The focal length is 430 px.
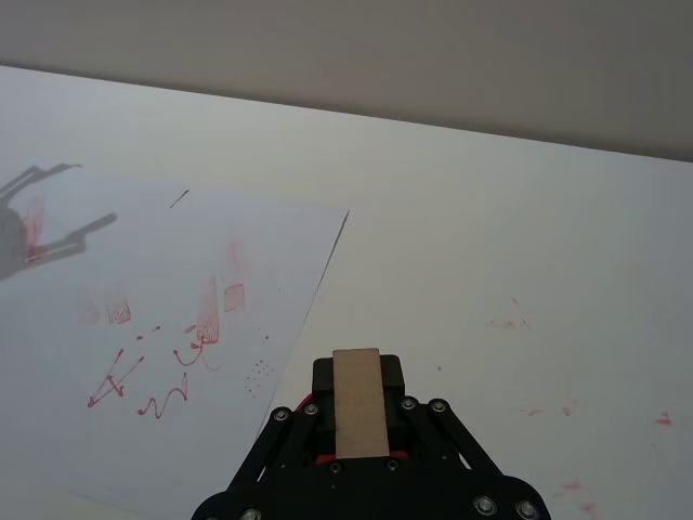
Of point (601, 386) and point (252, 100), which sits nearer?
point (601, 386)

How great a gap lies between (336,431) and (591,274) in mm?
204

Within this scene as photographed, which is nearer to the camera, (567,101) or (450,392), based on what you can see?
(450,392)

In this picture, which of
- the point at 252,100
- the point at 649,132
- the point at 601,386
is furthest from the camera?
the point at 252,100

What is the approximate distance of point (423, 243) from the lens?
28.4 cm

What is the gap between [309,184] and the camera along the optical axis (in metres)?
0.32

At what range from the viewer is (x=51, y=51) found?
0.43 m

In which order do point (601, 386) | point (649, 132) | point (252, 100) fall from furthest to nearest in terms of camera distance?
point (252, 100) → point (649, 132) → point (601, 386)

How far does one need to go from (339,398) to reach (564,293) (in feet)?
0.58

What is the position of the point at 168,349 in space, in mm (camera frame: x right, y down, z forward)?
(-103, 51, 242)

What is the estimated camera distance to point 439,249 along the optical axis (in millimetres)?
280

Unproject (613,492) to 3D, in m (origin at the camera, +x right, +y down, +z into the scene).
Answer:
(0.119, 0.105, 0.190)

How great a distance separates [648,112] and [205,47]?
0.36 meters

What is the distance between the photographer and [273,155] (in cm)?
34.3

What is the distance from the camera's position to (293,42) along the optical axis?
349 mm

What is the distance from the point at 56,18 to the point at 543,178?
46.1 cm

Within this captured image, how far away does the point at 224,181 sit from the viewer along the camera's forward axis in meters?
0.33

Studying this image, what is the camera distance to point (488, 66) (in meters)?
0.32

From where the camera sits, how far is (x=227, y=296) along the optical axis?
26.3 centimetres

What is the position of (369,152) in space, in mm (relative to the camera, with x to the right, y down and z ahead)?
(17, -86, 340)

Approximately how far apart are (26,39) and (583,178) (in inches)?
21.14

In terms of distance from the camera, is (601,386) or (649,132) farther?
(649,132)

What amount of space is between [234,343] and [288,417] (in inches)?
4.45
